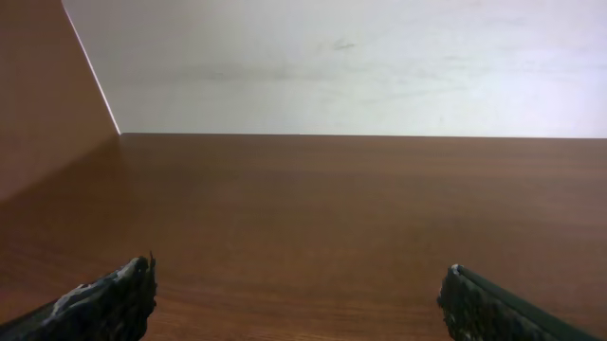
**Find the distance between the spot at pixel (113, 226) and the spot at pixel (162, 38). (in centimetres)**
It comes to 37.6 centimetres.

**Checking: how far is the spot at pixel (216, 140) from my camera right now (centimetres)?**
It's roughly 64.1 centimetres from the lens.

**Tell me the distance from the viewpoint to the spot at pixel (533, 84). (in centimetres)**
The depth is 52.3 centimetres.

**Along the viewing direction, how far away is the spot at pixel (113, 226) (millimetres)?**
That's 410 millimetres.

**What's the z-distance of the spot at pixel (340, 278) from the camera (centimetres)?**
About 31.3 centimetres.

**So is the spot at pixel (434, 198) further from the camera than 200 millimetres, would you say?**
Yes.

